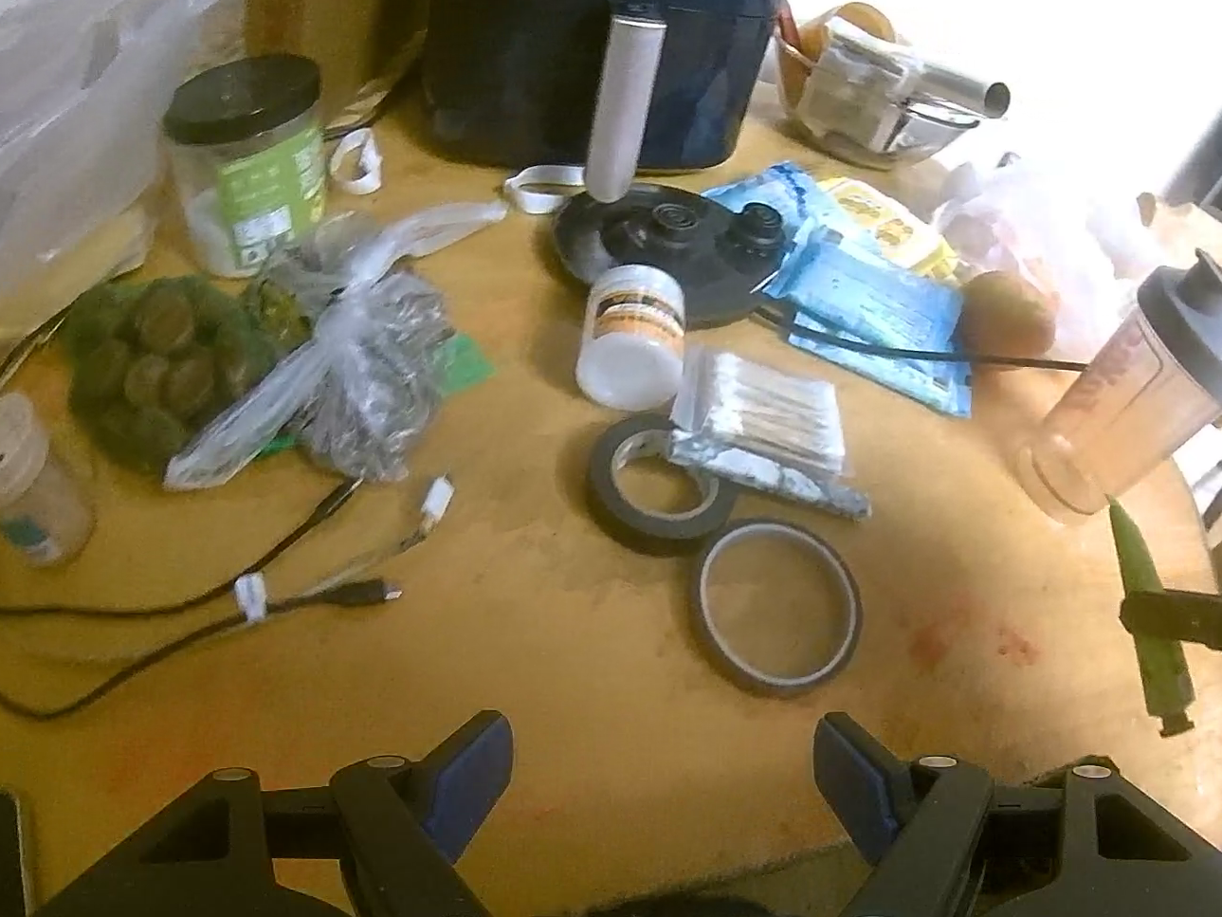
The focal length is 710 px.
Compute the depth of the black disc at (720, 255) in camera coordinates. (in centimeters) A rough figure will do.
40cm
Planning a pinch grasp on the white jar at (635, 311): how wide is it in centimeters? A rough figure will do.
5cm
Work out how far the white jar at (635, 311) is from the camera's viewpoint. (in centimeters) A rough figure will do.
31cm
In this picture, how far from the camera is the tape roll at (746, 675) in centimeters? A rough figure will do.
28cm
